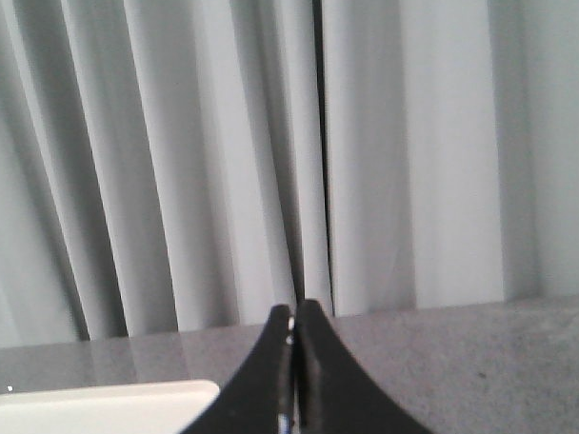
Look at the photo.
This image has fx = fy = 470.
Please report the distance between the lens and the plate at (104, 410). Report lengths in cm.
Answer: The camera is separated from the plate at (104, 410) by 51.3 cm.
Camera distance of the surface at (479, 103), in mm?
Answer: Measured from the camera, the surface at (479, 103) is 618 mm away.
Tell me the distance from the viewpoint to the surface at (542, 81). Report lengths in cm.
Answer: The camera sees the surface at (542, 81) at a depth of 64.5 cm.
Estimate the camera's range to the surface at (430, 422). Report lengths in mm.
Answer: The surface at (430, 422) lies at roughly 414 mm from the camera.
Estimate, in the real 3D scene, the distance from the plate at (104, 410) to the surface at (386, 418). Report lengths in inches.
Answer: In the real scene, the plate at (104, 410) and the surface at (386, 418) are separated by 20.7 in, point to point.
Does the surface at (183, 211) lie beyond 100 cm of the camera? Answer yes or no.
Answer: no
